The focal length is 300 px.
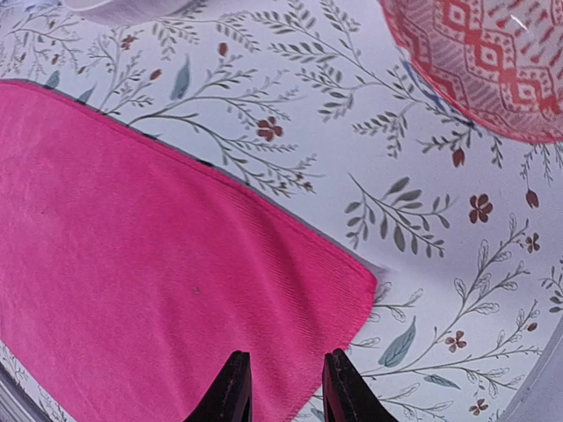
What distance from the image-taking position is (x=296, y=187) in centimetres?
16.1

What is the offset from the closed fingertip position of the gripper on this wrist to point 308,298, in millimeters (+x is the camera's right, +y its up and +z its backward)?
(13, 4, -65)

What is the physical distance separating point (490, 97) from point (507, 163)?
40 millimetres

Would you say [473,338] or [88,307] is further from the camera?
[88,307]

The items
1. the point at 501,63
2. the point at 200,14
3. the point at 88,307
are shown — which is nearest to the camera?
the point at 501,63

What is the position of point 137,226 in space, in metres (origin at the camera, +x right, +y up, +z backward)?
(-0.094, -0.011, -0.178)

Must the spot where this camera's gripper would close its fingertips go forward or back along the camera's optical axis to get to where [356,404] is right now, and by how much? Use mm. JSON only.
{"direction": "back", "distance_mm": 33}

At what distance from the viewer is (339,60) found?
0.15 metres

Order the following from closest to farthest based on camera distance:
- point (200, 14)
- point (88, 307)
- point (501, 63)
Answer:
point (501, 63) → point (200, 14) → point (88, 307)

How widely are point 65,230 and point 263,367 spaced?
0.18 meters

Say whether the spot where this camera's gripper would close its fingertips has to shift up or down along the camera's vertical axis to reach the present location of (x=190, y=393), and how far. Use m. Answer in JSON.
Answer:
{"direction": "down", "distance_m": 0.075}

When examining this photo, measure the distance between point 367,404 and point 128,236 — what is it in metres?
0.17

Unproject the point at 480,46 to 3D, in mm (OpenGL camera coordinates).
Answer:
(115, 95, -130)

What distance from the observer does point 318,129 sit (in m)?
0.16

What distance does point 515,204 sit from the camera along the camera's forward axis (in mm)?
138

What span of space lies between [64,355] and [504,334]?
13.65 inches

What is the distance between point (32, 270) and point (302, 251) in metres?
0.25

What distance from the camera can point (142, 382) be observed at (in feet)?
0.60

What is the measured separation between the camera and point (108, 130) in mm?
182

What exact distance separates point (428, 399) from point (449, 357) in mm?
32

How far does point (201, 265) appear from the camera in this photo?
17.1 cm

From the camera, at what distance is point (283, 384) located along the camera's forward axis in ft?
0.53

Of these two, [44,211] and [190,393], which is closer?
[190,393]

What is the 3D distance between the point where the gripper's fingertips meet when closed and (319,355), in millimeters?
75

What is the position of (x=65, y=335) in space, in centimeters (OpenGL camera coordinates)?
(-19.0, -11.0, -19.9)

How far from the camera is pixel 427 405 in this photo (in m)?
0.15

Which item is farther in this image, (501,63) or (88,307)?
(88,307)
